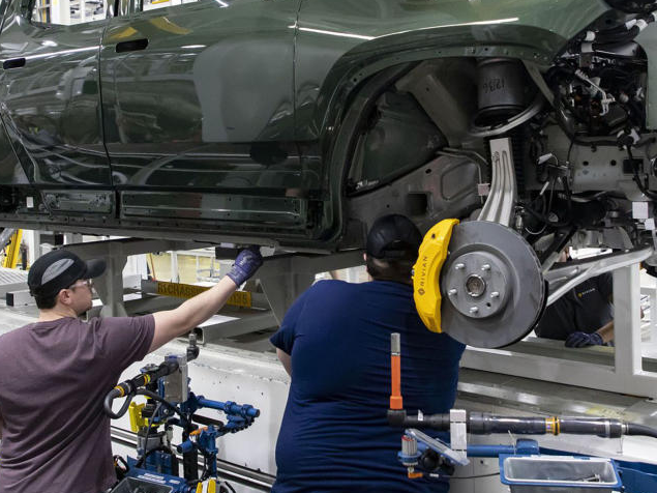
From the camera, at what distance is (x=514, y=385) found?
117 inches

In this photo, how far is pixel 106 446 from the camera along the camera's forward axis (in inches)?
107

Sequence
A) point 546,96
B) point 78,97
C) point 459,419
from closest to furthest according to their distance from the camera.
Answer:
point 459,419, point 546,96, point 78,97

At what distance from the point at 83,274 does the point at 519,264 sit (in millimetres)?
1353

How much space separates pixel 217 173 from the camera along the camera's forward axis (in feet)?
9.22

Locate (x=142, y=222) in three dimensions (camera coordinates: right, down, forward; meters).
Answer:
(-0.71, -0.10, 3.15)

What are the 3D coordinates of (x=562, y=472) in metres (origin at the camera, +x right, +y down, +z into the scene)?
(0.46, 0.44, 1.66)

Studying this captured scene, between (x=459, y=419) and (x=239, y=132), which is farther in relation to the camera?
(x=239, y=132)

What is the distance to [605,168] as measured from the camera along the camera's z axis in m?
2.33

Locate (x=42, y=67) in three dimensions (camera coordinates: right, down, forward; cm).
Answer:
(-115, -72, 327)

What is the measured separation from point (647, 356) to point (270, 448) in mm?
1495

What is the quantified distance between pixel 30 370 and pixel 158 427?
557 mm

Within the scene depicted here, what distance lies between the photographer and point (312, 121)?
2.47m

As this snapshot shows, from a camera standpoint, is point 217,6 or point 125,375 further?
point 125,375

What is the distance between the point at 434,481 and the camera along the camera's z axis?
2.26m

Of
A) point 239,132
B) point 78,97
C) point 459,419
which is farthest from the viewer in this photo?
point 78,97

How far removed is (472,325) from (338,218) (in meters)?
0.61

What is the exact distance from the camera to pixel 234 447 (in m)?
3.06

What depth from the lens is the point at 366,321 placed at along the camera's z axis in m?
2.25

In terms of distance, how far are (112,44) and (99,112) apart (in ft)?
0.85

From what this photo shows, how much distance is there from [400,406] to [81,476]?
1.15 metres

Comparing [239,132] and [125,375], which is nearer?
[239,132]

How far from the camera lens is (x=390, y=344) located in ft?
7.28
